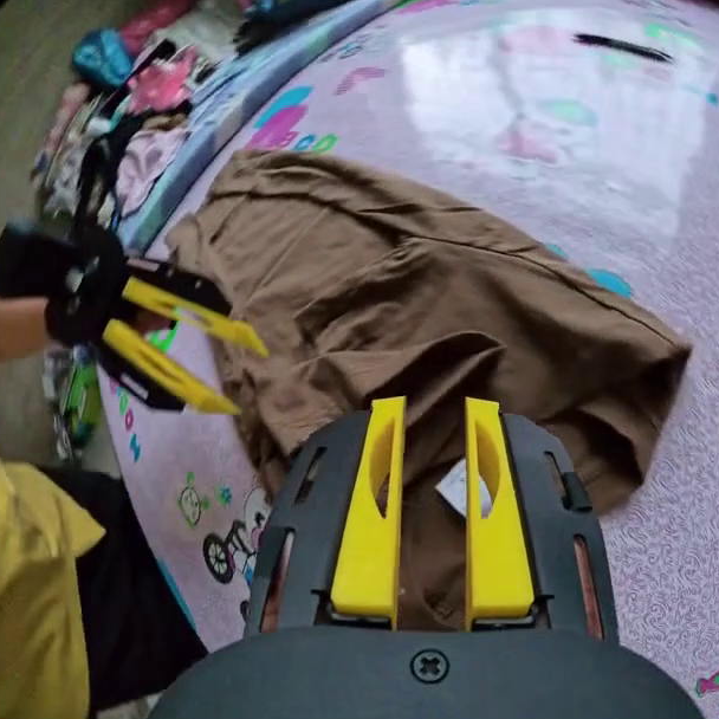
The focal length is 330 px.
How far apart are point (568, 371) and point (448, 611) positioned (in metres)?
0.205

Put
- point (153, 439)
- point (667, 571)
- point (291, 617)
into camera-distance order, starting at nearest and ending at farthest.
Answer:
point (291, 617) → point (667, 571) → point (153, 439)

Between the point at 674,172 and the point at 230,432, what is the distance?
1.893 feet

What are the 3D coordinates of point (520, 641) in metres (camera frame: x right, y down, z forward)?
(0.025, 0.046, 0.037)

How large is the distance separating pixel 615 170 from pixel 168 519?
731 millimetres

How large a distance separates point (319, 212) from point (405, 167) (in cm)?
12.1

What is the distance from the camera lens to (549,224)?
26.3 centimetres

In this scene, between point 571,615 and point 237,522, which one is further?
point 237,522

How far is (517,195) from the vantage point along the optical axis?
28.9 cm

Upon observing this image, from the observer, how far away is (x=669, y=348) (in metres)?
0.152

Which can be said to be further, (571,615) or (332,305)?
(332,305)

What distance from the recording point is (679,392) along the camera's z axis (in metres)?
0.168

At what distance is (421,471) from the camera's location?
0.795 feet

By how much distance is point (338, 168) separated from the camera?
0.412m

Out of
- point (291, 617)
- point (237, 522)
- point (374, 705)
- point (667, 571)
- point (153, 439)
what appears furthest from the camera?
point (153, 439)

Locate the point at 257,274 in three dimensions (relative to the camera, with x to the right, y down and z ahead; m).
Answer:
(-0.142, -0.117, 0.450)

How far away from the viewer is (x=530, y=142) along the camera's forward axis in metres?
0.301

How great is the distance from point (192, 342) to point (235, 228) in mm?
197

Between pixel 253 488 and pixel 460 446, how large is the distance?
0.790 ft

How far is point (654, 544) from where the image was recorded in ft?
0.478

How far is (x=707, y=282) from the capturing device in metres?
0.171

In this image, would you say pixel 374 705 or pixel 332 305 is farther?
pixel 332 305

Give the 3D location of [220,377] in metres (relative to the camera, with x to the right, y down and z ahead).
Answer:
(-0.181, 0.019, 0.418)
